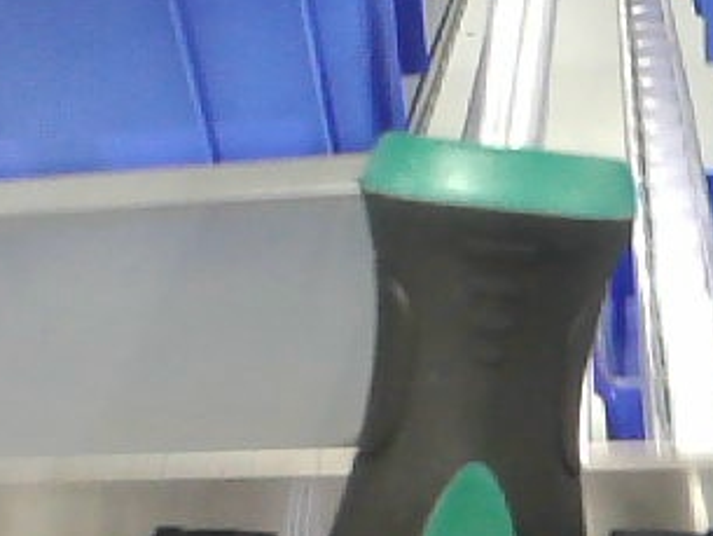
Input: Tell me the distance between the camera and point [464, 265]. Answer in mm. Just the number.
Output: 96
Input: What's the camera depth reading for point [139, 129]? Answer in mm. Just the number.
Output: 642
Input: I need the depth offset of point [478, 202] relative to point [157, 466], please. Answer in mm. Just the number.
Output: -311
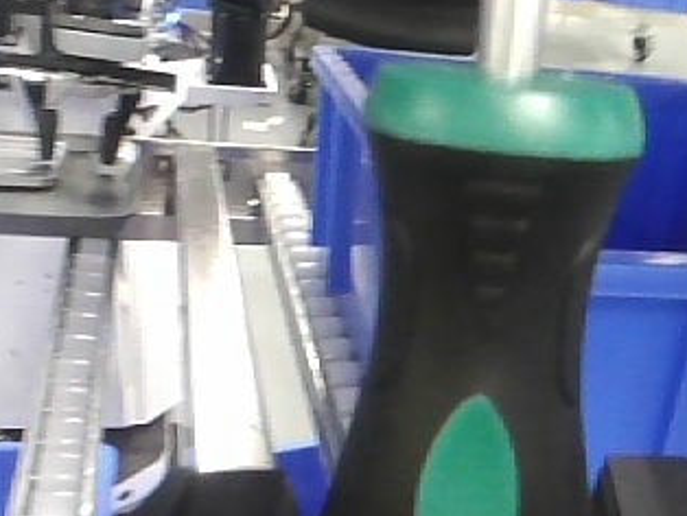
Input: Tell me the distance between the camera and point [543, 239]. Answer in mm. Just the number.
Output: 95
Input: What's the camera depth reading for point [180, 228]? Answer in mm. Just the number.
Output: 862
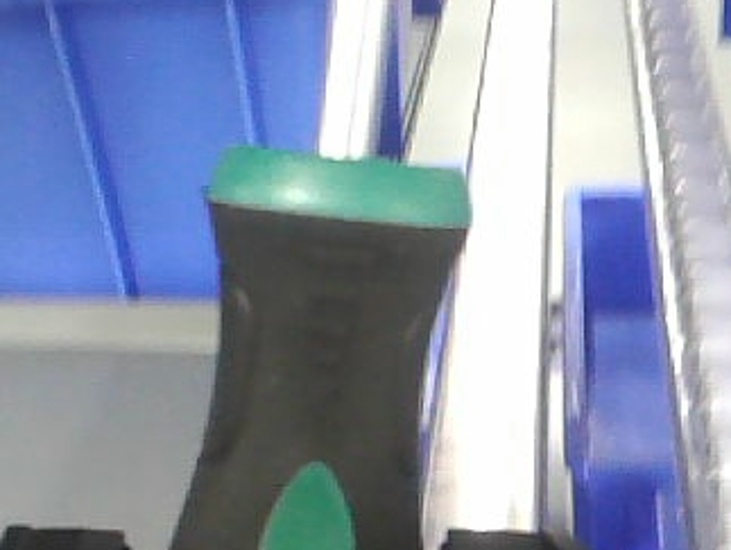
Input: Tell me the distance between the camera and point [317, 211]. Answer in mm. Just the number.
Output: 98
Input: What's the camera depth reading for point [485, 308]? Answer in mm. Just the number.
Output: 441
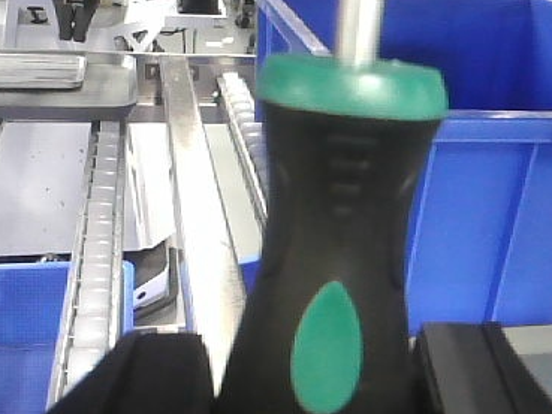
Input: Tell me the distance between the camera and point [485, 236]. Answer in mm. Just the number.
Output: 477
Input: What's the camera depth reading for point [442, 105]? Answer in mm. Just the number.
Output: 95
